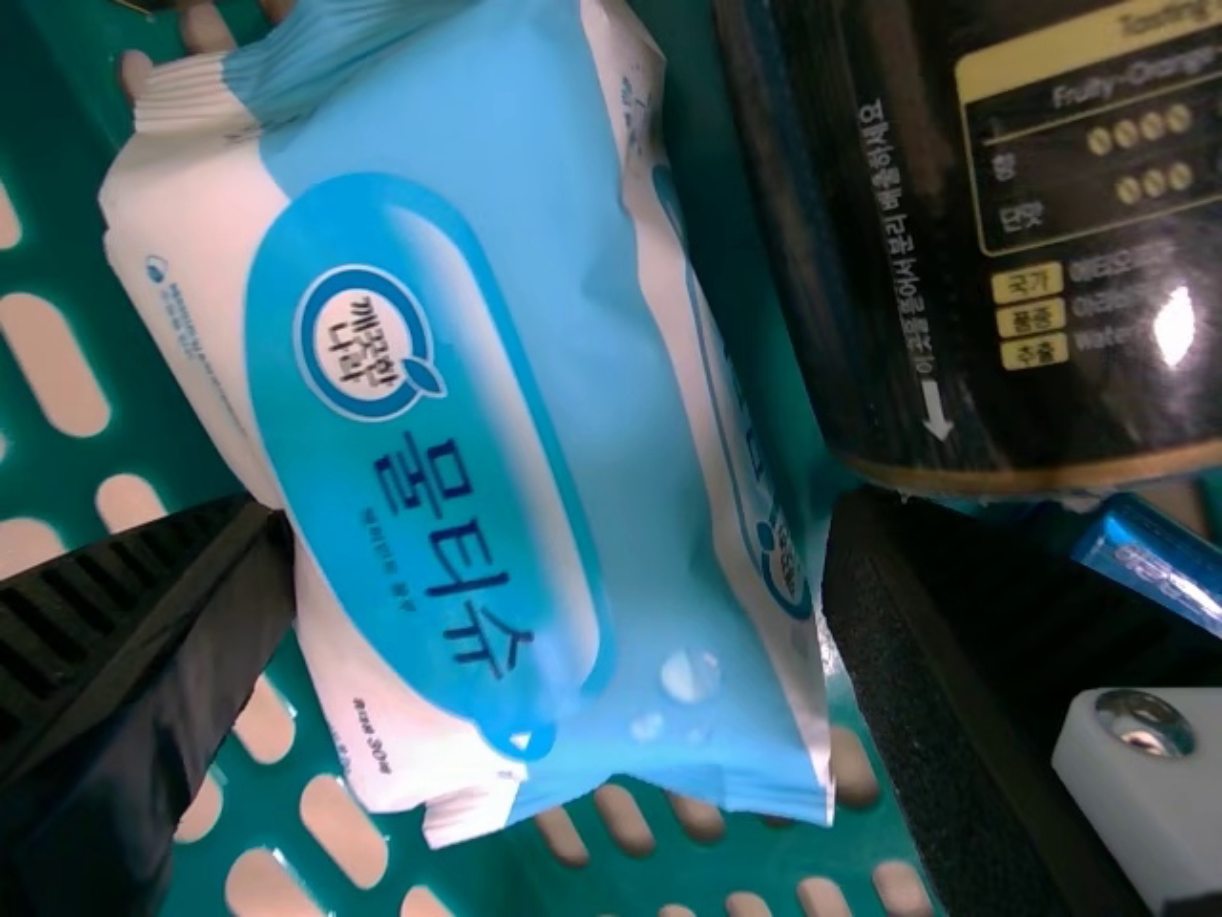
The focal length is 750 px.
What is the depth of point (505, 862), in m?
0.180
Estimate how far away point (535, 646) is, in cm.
10.4
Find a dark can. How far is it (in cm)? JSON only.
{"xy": [993, 249], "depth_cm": 6.8}
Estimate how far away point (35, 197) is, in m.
0.129
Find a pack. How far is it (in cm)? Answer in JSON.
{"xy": [516, 383], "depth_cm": 9.3}
